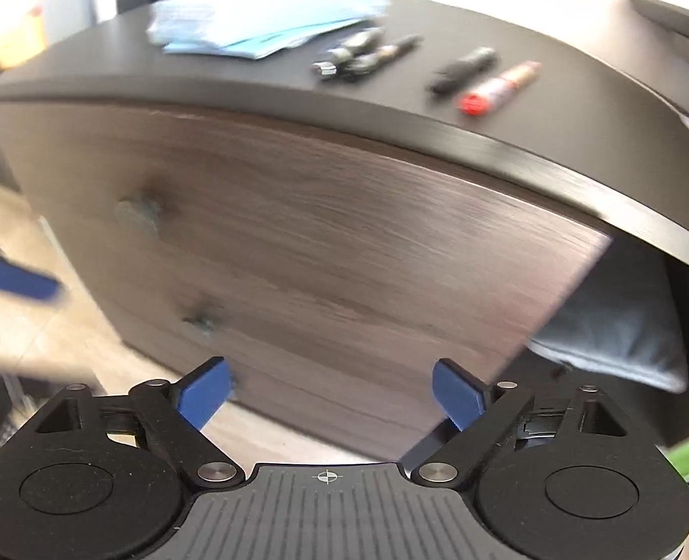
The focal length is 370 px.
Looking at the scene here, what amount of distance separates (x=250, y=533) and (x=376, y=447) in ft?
1.763

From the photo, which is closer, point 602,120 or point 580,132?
point 580,132

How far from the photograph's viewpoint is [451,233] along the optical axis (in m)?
0.193

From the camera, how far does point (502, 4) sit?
41.2 cm

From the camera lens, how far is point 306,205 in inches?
8.33

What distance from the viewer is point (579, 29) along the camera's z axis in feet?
1.273

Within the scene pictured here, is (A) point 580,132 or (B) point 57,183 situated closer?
(A) point 580,132

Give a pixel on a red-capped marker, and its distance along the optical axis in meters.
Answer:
[498,88], 0.189 meters

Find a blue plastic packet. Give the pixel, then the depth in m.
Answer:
(267, 23), 0.210 m

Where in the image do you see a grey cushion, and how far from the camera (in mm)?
(624,329), 366 mm

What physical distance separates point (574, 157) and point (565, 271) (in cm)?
6.4

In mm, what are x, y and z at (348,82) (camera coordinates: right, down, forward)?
(3, -99, 169)

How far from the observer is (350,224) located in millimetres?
212

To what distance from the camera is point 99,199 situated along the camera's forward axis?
0.902ft

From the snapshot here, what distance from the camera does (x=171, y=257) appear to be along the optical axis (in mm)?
304

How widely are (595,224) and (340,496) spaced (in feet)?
0.577

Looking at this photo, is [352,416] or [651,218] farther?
[352,416]

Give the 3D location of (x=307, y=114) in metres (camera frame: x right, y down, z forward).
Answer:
(-0.017, -0.078, 0.164)

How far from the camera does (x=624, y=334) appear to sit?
1.190 ft

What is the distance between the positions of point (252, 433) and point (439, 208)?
58.1 cm
